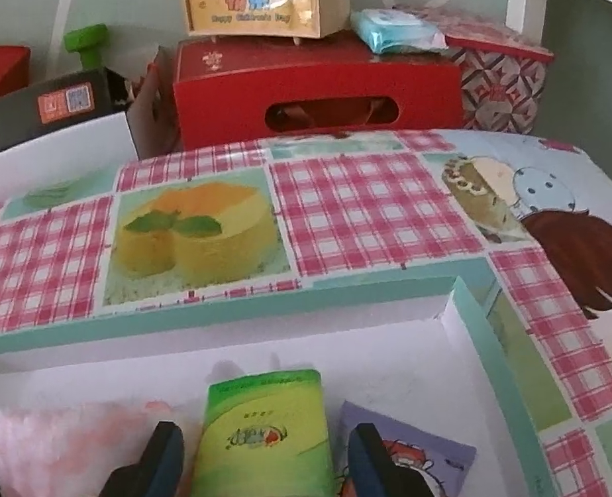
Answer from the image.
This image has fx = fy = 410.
**Question:** Tell me which of the spot at pixel (40,153) and the fluffy pink-and-white cloth at (69,441) is more distant from the lens. Reply in plain English.
**Answer:** That's the spot at pixel (40,153).

**Question:** Tell me which of the shallow teal-rimmed box at (476,321) and the table stand red boxes at (313,85) is more distant from the lens. Reply in plain English.
**Answer:** That's the table stand red boxes.

**Question:** Tell me which of the spot at pixel (444,26) and the spot at pixel (148,97) is more distant from the lens. Reply in plain English.
**Answer:** That's the spot at pixel (444,26).

**Question:** Tell me which of the spot at pixel (355,207) and the spot at pixel (99,162) is more distant from the lens. Reply in plain English.
**Answer:** That's the spot at pixel (99,162).

**Question:** What's the depth to the spot at pixel (66,265)? Reply in plain English.
**Answer:** I'd say 0.242 m.

